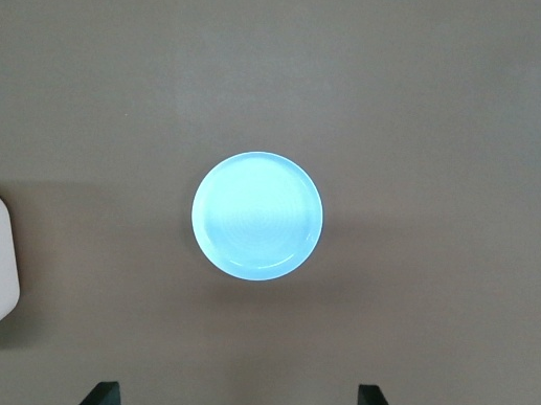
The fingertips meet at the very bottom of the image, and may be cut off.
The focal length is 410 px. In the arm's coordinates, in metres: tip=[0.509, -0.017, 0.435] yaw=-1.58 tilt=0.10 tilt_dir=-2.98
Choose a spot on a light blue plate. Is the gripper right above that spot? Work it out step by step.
Light blue plate: at (256, 205)
Where the gripper would land: (253, 222)
Error right in the image ~ 0.005 m
Error up in the image ~ 0.025 m
Image right, in the arm's axes = (cos(yaw), sin(yaw)) = (cos(-1.58), sin(-1.58)) = (-0.009, -1.000)
Image up, in the arm's axes = (-sin(yaw), cos(yaw)) = (1.000, -0.009)
Move = error right * image right + error up * image up = 0.005 * (-0.009, -1.000) + 0.025 * (1.000, -0.009) = (0.025, -0.005) m
Goal = tip + move = (0.509, -0.017) + (0.025, -0.005) = (0.534, -0.022) m
Distance to move = sqrt(0.025**2 + (-0.005)**2) = 0.025 m
Lined up (within 0.02 m)? 0.025 >= 0.02, so no
